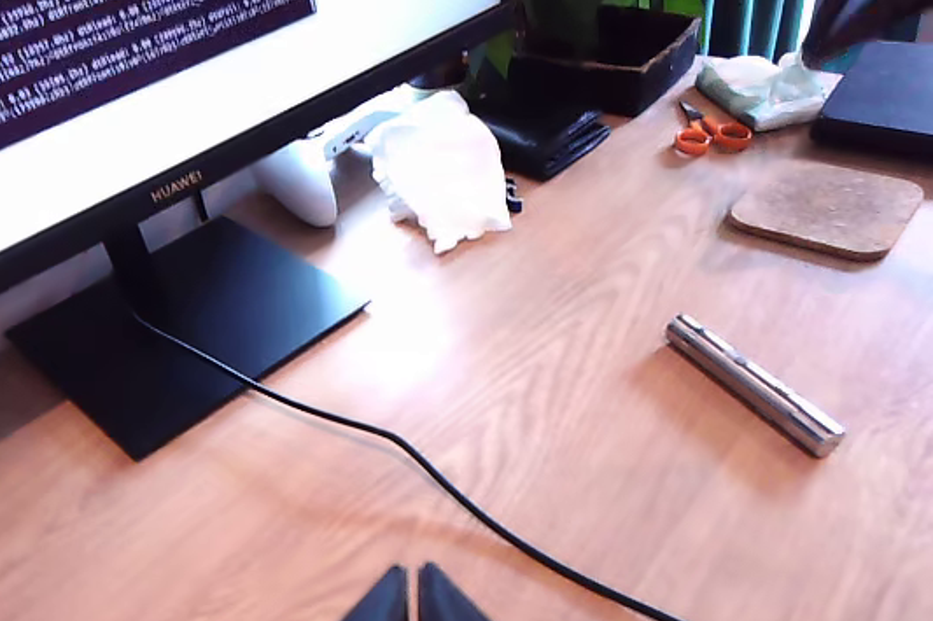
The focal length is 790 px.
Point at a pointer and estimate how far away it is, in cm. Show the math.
Location: (751, 383)
Edge pixels: (668, 323), (833, 447)
Size in the image = sqrt((833 - 668)^2 + (447 - 323)^2) = 206 px
True size ≈ 11.0 cm
Depth = focal length * true size / size in the image = 790 * 11.0 / 206 = 42.2 cm
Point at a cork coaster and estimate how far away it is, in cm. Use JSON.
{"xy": [827, 203], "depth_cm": 52.7}
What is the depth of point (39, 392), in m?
0.510
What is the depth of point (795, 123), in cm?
61.3
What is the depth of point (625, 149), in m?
0.629
